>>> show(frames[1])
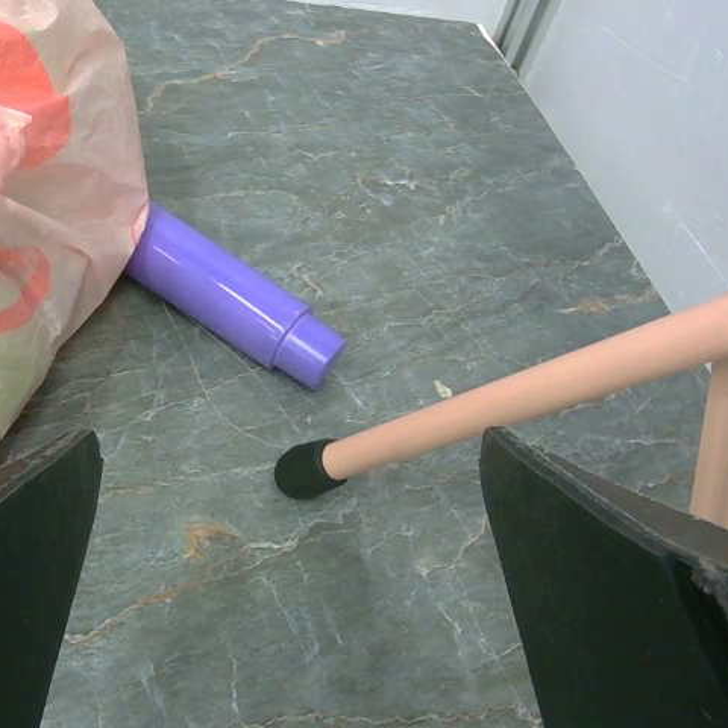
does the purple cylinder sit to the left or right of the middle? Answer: left
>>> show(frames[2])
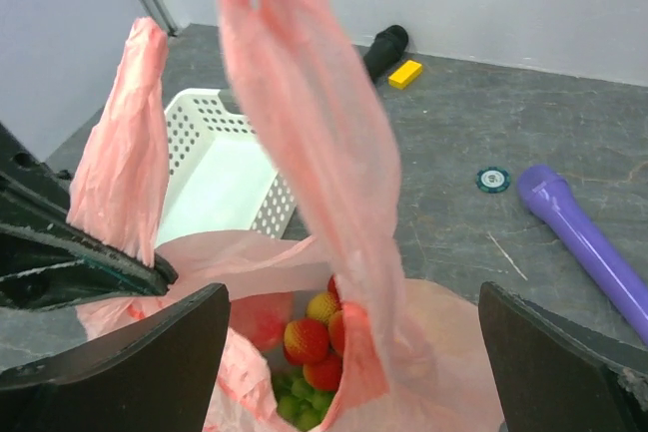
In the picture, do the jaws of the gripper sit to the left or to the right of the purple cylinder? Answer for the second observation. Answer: left
